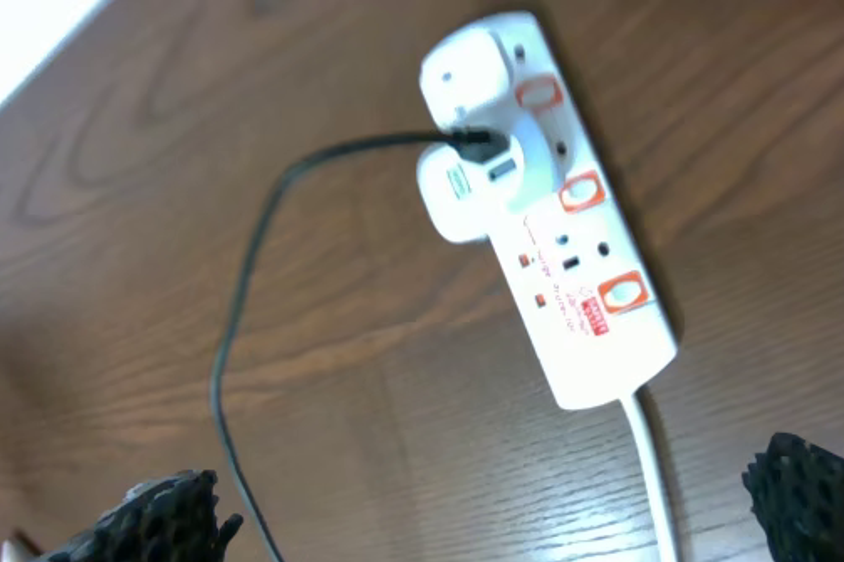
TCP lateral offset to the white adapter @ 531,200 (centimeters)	3.0 to the right
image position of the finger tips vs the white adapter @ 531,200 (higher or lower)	lower
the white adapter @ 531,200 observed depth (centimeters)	25.4
